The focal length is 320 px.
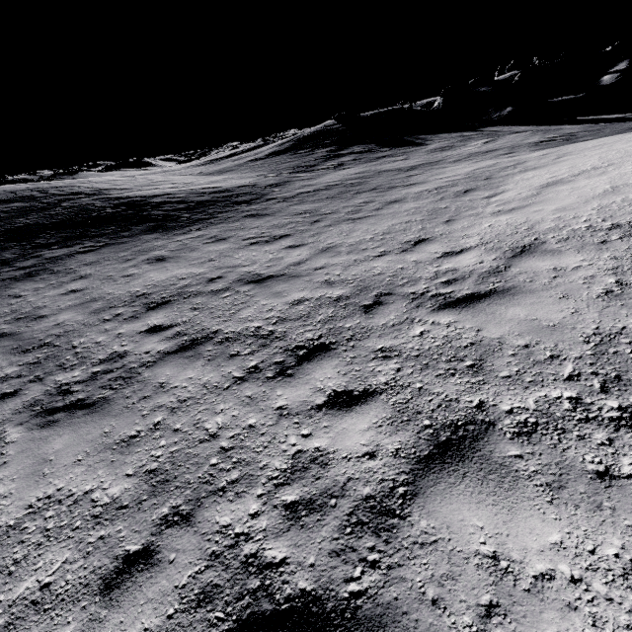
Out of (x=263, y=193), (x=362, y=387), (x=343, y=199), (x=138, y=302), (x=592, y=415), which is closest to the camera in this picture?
(x=592, y=415)

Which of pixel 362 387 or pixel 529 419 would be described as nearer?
pixel 529 419

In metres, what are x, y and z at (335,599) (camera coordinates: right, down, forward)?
(0.12, 1.80, 2.01)

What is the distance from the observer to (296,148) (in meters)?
27.6

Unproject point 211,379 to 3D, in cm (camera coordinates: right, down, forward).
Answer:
(-142, 87, 429)

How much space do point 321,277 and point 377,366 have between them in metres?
2.98

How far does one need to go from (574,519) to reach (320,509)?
173cm

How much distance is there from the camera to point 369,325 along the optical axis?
4.68m

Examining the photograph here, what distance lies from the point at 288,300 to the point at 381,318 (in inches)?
74.1

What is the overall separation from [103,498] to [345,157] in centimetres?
2244

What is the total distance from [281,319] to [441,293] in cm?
261

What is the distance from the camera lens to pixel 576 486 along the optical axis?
2225 mm

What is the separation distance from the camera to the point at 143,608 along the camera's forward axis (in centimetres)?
222

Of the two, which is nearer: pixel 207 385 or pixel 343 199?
pixel 207 385

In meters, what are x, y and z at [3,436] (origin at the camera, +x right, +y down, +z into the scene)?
(-4.04, 1.56, 4.08)

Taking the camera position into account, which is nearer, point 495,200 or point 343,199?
point 495,200

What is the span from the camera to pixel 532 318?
377 cm

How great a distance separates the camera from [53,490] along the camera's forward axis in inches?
127

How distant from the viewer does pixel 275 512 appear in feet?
8.55

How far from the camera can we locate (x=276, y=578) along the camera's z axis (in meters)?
2.19

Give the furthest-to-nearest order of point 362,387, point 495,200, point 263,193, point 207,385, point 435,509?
point 263,193
point 495,200
point 207,385
point 362,387
point 435,509

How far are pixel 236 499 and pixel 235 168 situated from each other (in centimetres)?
2668

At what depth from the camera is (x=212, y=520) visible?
8.71 ft
